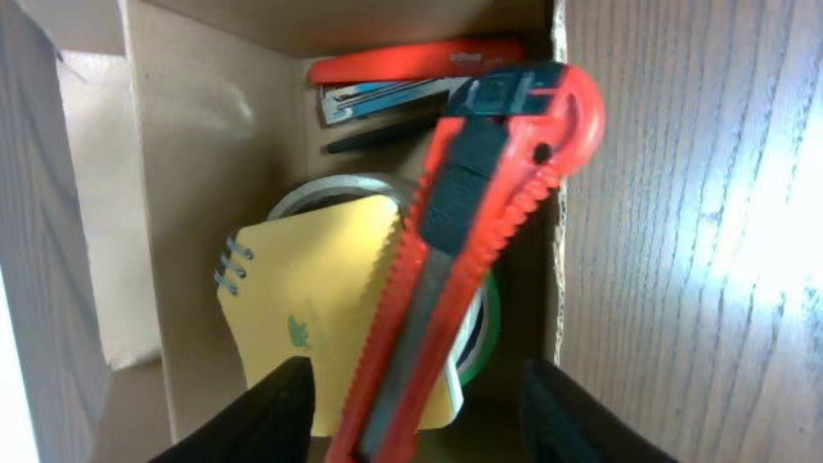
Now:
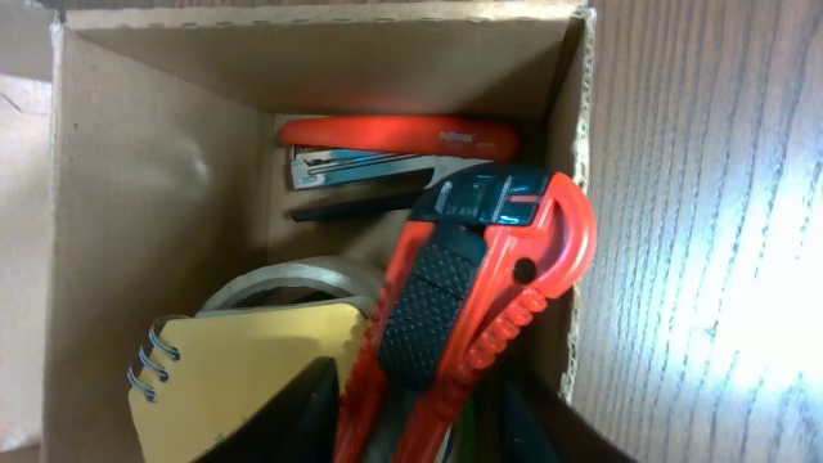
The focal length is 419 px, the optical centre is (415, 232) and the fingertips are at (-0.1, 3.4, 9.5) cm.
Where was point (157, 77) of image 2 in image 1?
[201, 30]
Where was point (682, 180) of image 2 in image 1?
[685, 76]
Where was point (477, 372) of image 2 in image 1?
[504, 239]
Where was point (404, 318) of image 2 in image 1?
[442, 198]
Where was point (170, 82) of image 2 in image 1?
[212, 34]
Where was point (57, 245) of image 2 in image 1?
[146, 177]
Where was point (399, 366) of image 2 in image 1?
[440, 238]
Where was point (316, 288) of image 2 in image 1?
[356, 194]
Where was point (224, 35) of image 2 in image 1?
out of view
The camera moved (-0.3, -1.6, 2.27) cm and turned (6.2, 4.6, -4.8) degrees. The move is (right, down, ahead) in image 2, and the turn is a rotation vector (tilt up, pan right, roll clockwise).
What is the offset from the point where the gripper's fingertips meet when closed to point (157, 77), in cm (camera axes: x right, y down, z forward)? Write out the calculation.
In image 1: (201, 30)
Lens distortion: small
Without the rotation = (201, 30) rotated by (-6.2, -4.6, 4.8) degrees = (184, 58)
Disparity in x = 184 - 157 = 27 px
Pixels from centre = 184 - 415 = -231 px
Depth = (focal length * move right - pixels from centre * move ahead) / disparity = (419 * (-0.3) - (-231) * 2.27) / 27 = (-125.7 - (-524.37)) / 27 = 398.67 / 27 = 14.8 cm
Right of the camera: about -9.3 cm
Down from the camera: about -5.5 cm
Offset = (right, down, depth) - fingertips = (-9.3, -5.5, 14.8) - (-0.1, 3.4, 9.5) = (-9.2, -8.9, 5.3) cm
Between the fingers? no
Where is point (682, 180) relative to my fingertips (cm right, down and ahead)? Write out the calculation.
In image 1: (685, 76)
Lens distortion: small
Without the rotation = (685, 76) rotated by (-6.2, -4.6, 4.8) degrees = (642, 151)
Disparity in x = 642 - 682 = -40 px
Pixels from centre = 642 - 415 = 227 px
Depth = (focal length * move right - pixels from centre * move ahead) / disparity = (419 * (-0.3) - 227 * 2.27) / (-40) = (-125.7 - 515.29) / (-40) = -640.99 / (-40) = 16.0 cm
Right of the camera = (x - centre x) * depth / focal length = (682 - 415) * 16.0 / 419 = 10.2 cm
Down from the camera = (y - centre y) * depth / focal length = (180 - 232) * 16.0 / 419 = -2.0 cm
Offset = (right, down, depth) - fingertips = (10.2, -2.0, 16.0) - (-0.1, 3.4, 9.5) = (10.3, -5.4, 6.5) cm
Between the fingers? no
